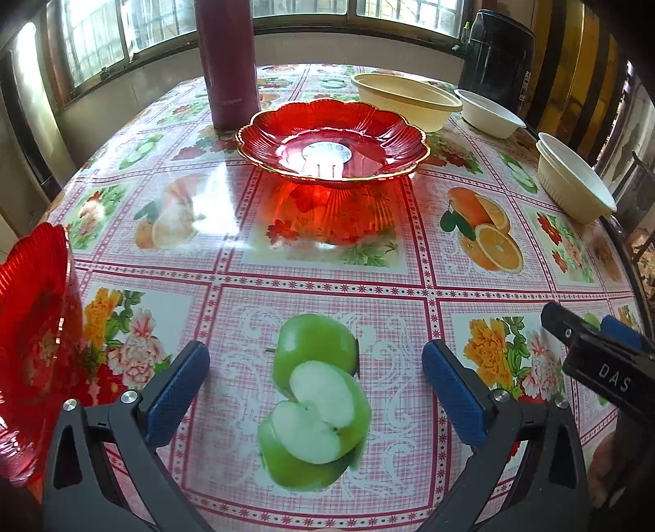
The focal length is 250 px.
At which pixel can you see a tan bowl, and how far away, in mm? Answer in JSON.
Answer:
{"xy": [403, 104], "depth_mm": 224}

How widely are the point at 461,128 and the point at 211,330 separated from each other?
412 millimetres

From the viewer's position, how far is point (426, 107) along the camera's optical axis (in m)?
0.216

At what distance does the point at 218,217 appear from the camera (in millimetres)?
183

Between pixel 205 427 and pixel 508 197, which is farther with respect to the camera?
pixel 508 197

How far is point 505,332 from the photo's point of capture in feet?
0.401

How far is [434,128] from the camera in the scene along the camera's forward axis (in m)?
0.252

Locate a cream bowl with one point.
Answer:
[575, 180]

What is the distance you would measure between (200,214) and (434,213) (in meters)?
0.187

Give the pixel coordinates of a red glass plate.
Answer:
[334,141]

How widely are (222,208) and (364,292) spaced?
5.06 inches

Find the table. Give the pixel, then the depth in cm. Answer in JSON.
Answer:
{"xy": [328, 282], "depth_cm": 14.7}

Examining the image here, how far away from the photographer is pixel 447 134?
27.4cm

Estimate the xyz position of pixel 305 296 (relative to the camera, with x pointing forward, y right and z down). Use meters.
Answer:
(0.142, -0.005, 0.016)

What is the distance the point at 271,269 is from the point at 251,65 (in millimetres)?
239

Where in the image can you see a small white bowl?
[489, 113]

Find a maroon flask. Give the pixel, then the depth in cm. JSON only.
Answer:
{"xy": [227, 61], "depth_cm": 18.3}

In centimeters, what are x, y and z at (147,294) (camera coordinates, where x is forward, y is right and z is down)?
(14.1, -11.1, 1.7)

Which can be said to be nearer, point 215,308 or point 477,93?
point 215,308

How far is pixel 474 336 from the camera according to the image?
0.123 meters

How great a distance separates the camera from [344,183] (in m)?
0.161

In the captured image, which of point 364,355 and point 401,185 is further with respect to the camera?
point 401,185

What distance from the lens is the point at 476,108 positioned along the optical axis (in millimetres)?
266
